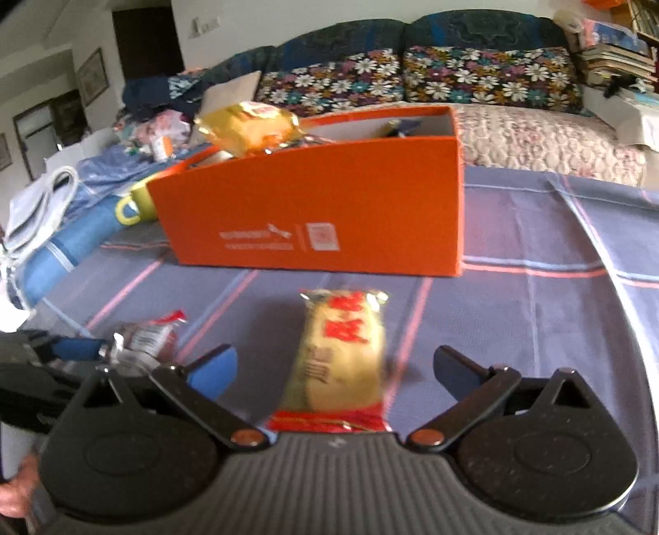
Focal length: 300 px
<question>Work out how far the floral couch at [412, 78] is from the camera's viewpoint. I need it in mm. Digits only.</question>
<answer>1068</answer>
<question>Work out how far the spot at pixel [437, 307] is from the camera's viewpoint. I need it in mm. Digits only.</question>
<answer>198</answer>
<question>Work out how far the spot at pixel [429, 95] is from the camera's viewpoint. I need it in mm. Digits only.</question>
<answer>1031</answer>
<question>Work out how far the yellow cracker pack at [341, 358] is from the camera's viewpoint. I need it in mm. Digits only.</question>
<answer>150</answer>
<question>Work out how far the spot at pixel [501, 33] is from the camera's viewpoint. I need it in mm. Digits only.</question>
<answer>907</answer>
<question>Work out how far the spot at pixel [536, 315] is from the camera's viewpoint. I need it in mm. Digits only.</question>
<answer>170</answer>
